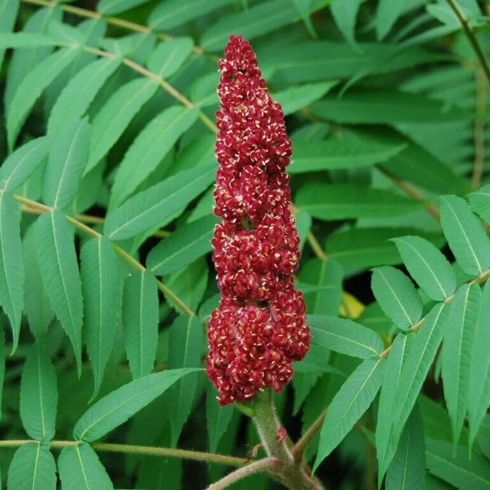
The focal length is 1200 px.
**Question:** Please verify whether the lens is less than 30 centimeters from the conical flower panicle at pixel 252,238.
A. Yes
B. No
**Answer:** B

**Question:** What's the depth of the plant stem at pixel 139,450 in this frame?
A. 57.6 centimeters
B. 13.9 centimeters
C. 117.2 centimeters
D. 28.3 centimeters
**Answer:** A

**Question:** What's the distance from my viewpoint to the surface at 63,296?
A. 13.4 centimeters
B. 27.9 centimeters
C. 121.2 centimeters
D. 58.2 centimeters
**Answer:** D

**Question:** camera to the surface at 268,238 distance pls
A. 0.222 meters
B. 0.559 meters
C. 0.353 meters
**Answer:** B

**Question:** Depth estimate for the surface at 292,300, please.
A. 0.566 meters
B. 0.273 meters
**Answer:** A

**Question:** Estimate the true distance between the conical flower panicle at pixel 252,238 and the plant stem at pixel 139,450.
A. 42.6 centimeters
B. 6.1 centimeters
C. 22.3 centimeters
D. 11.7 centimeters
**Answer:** D

